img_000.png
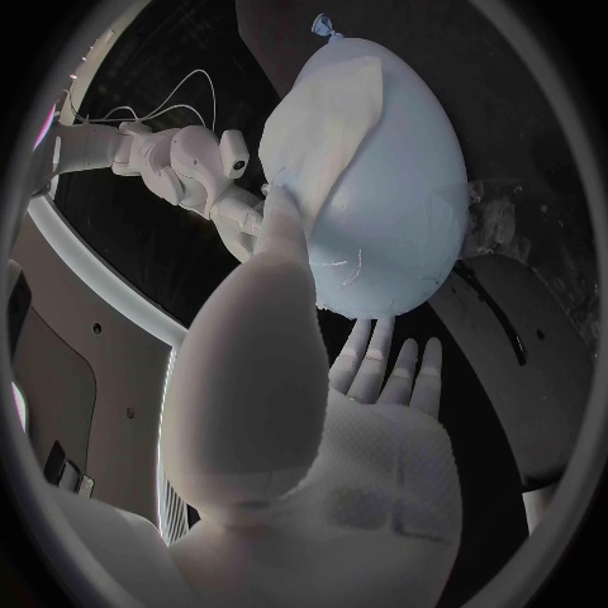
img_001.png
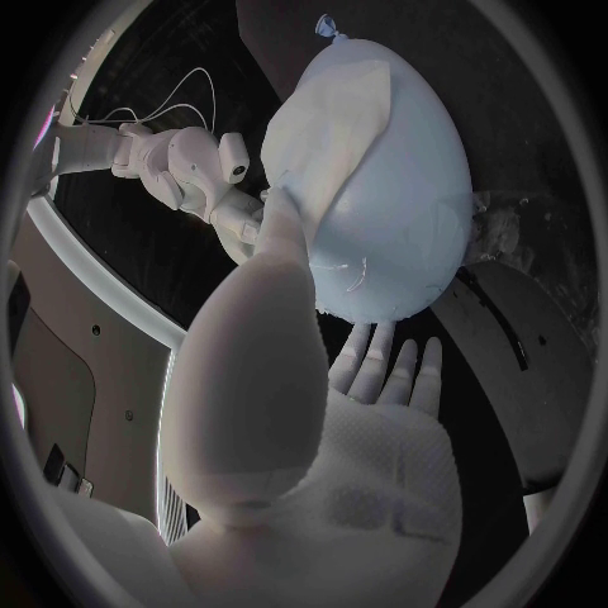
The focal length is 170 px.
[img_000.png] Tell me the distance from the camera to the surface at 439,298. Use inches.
9.4 inches
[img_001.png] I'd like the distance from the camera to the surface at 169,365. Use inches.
43.8 inches
